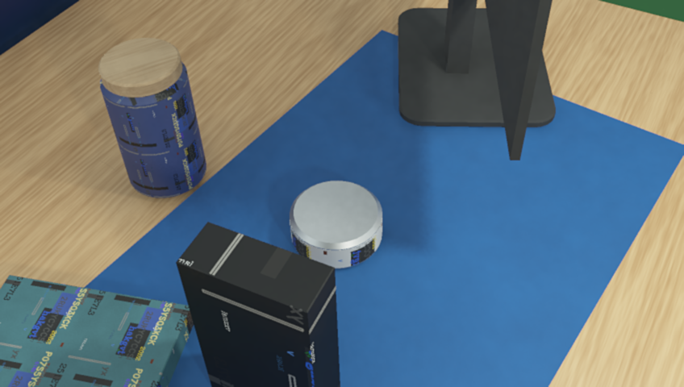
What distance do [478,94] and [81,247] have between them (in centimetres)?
44.6

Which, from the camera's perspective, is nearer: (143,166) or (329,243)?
(329,243)

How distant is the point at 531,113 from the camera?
820 mm

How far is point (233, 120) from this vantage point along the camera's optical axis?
83.9cm

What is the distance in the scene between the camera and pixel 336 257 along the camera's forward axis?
67.5cm

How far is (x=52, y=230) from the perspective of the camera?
2.404ft

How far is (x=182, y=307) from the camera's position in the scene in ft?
2.089

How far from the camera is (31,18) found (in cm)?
102.2

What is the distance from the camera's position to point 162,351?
0.608m

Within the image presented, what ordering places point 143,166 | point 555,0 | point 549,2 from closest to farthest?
point 549,2, point 143,166, point 555,0

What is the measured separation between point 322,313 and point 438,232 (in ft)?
0.828

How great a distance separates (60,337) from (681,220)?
0.569 m

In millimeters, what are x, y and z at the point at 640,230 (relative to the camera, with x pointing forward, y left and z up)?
(716, -280, -35)

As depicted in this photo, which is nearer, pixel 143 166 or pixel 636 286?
pixel 636 286

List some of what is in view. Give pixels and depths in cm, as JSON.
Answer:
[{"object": "can", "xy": [336, 223], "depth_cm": 68.2}]

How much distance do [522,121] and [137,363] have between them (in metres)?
0.352

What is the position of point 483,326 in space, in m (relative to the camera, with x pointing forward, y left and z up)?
(0.645, -0.120, -0.112)

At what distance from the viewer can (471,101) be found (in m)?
0.835
